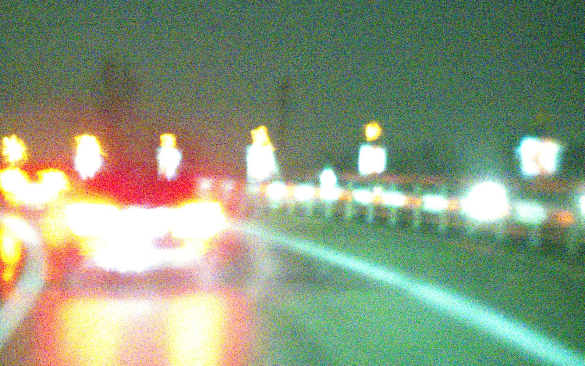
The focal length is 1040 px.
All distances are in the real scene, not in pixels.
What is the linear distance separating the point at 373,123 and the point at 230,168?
27.3ft

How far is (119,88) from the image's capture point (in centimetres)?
4642

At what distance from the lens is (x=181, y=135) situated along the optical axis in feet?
130

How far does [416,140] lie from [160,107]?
16.7m

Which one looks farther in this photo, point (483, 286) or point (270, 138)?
point (270, 138)

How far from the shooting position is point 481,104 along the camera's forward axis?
690 inches

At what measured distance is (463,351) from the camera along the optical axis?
825 centimetres

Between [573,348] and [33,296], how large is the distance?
5.77 metres

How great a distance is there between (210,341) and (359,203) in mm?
16796

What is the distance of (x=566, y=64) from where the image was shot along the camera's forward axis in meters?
17.2

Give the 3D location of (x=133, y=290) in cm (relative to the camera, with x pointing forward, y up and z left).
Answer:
(1182, -125, 178)

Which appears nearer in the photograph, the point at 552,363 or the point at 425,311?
the point at 552,363

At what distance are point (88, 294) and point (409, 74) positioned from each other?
14.8 meters

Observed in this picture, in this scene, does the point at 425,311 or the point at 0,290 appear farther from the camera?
the point at 0,290

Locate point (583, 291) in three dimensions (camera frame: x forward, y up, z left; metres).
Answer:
(11.83, -1.26, -3.31)

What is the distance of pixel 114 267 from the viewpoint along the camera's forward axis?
11.6 metres

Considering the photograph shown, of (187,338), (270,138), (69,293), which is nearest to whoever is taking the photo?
(187,338)

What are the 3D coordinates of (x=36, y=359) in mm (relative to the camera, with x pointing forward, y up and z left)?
(7707, -1323, 1878)

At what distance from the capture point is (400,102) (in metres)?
25.0

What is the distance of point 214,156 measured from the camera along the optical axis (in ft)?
130

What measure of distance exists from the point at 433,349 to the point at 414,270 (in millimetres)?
5576

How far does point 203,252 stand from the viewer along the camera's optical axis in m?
11.8

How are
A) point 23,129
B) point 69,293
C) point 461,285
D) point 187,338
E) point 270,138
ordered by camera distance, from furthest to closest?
point 23,129
point 270,138
point 461,285
point 69,293
point 187,338
